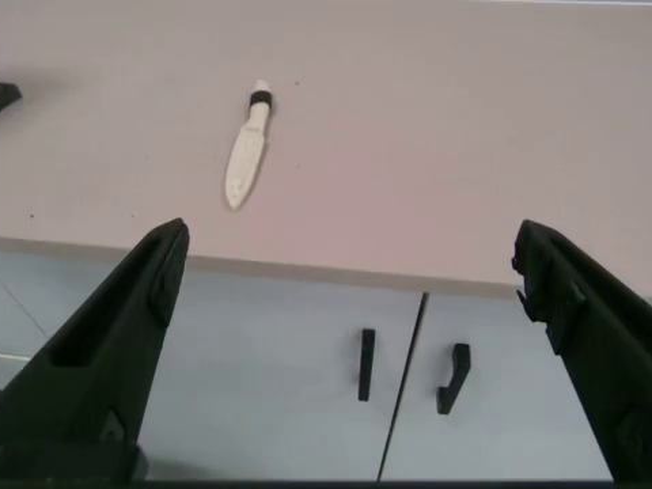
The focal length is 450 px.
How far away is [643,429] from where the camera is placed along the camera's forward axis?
74 mm

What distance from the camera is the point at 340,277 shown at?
32.4 cm

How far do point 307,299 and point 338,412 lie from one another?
0.658 ft

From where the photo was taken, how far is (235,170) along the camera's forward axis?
1.222 ft

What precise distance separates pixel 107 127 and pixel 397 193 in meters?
0.28

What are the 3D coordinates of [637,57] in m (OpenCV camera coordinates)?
(0.375, -0.225, 0.530)

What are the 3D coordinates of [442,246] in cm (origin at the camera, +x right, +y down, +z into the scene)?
(8.5, 0.2, 32.5)

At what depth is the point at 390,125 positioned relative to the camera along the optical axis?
424mm

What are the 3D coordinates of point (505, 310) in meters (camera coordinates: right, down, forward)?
(0.144, 0.053, 0.354)

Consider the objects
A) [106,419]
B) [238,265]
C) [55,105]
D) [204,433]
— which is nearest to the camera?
[106,419]

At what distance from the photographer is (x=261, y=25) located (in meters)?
0.58

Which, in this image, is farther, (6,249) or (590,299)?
(6,249)

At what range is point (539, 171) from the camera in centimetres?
37.8

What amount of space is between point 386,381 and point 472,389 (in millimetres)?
83

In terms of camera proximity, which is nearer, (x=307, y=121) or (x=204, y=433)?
(x=307, y=121)

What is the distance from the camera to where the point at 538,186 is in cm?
36.7

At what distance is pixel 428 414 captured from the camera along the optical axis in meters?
0.48

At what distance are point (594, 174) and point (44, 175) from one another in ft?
1.54

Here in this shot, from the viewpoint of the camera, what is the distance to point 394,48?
540mm

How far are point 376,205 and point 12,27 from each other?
58.4 centimetres

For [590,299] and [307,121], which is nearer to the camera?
[590,299]

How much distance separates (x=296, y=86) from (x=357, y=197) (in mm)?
184

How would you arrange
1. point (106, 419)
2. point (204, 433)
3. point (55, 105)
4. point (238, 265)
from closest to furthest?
point (106, 419)
point (238, 265)
point (55, 105)
point (204, 433)
